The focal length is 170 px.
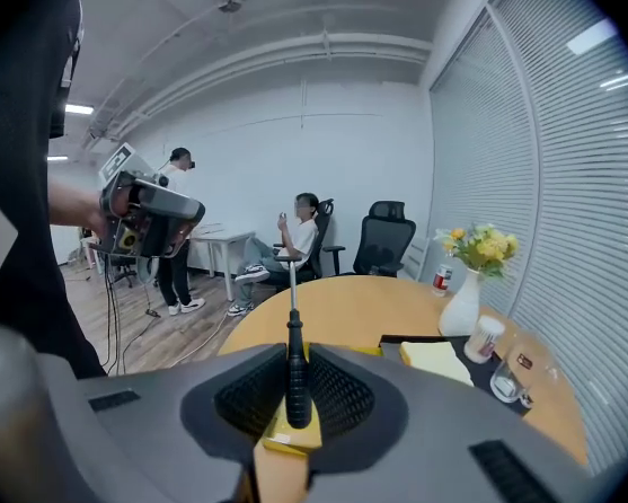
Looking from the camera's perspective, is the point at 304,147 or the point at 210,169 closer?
the point at 304,147

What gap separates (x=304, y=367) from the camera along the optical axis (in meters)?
0.10

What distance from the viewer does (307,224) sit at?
1669 millimetres

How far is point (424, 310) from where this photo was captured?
53.2 centimetres

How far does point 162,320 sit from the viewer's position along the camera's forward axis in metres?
1.25

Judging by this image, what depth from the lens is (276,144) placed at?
1.82 metres

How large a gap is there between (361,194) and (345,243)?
1.817ft

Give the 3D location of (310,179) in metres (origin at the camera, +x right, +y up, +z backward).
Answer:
(-0.031, 0.802, -1.835)

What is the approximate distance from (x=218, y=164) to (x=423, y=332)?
268.6 centimetres

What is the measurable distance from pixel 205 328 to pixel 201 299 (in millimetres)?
510

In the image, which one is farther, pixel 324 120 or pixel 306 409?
pixel 324 120

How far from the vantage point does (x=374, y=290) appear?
2.212 ft

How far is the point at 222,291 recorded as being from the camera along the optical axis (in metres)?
1.97

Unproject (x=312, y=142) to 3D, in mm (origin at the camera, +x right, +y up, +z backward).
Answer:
(2, 1220, -1743)

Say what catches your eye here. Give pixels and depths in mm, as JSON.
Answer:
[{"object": "screwdriver", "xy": [295, 365], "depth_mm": 97}]

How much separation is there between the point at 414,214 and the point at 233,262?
7.648ft

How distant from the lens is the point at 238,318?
1492mm

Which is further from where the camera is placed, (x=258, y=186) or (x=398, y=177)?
(x=258, y=186)
